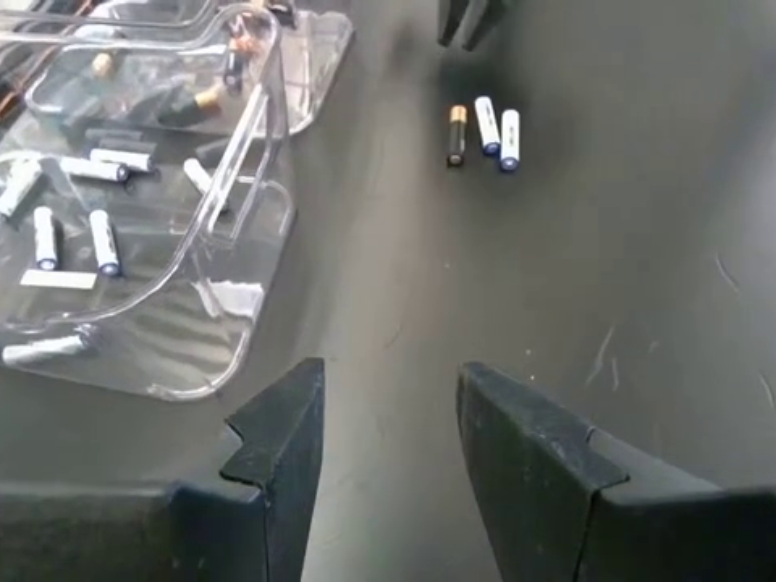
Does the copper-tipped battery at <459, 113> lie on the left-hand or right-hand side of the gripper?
It's right for the copper-tipped battery at <459, 113>.
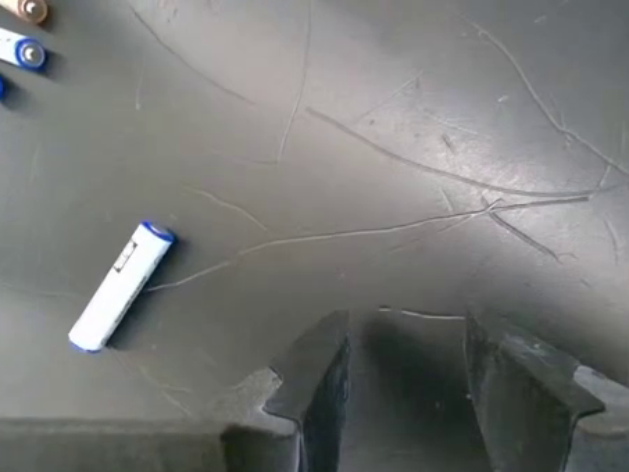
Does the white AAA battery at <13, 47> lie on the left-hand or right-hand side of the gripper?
It's left for the white AAA battery at <13, 47>.
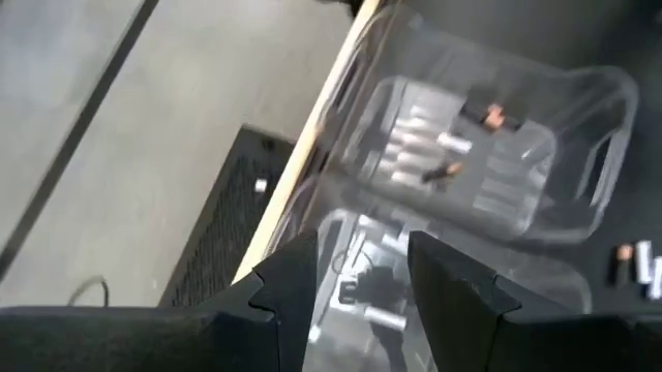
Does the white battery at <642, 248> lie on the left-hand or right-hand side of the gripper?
It's right for the white battery at <642, 248>.
